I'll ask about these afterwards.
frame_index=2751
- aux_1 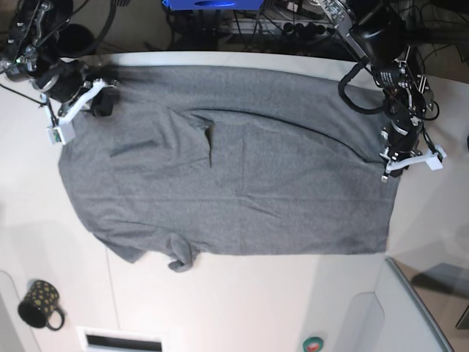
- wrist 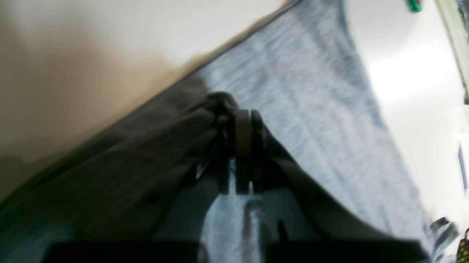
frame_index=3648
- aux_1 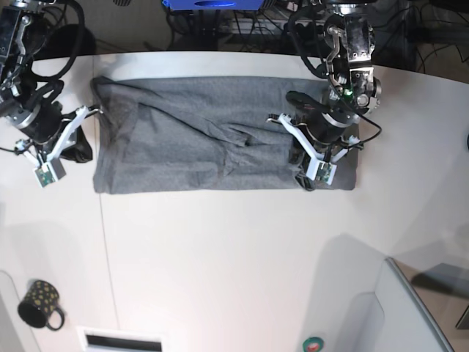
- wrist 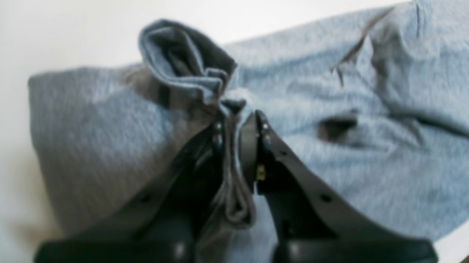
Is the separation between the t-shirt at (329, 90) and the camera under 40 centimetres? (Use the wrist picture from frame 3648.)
yes
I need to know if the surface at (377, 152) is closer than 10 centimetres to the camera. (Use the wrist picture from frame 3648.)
no
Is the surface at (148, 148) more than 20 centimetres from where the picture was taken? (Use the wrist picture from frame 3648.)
no
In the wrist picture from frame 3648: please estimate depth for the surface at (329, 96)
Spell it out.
sixteen centimetres
